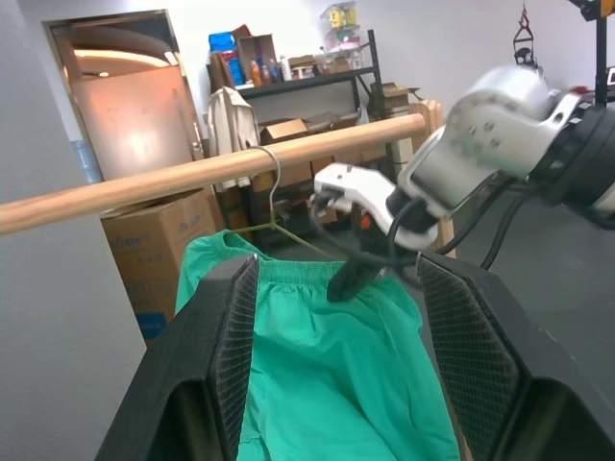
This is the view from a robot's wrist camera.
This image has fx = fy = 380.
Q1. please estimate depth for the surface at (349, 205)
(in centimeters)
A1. 31.7 centimeters

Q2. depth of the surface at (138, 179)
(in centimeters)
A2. 32.1 centimeters

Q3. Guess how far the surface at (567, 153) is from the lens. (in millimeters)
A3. 238 millimeters

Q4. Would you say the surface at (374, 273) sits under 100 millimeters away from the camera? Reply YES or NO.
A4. NO

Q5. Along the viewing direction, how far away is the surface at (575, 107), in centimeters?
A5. 23.7 centimeters

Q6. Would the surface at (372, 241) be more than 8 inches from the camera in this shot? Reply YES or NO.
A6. YES

